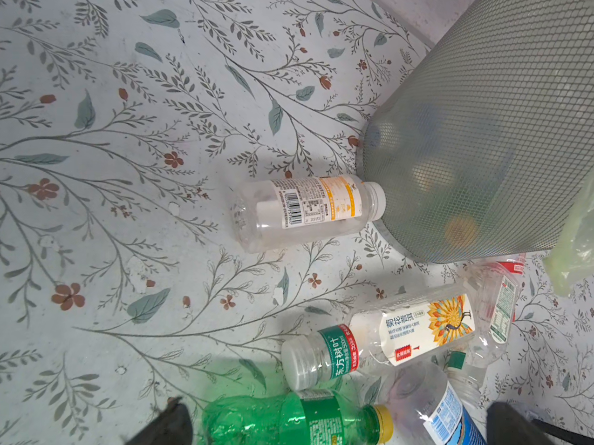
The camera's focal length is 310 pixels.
Which sideways move, left or right, lines the gripper up with the flower-label bottle at [400, 338]? -> right
Is the green bottle at [284, 444] sitting left or right of the flower-label bottle at [400, 338] in the photo? -> left
Given that the flower-label bottle at [400, 338] won't move, must the barcode bottle at [304, 210] go left or right to reach it? -> right
To reach the green bottle at [284, 444], which vertical direction in the picture must the barcode bottle at [304, 210] travel? -> down
In the image, is the green bottle at [284, 444] up or down from the flower-label bottle at [400, 338]? -> down
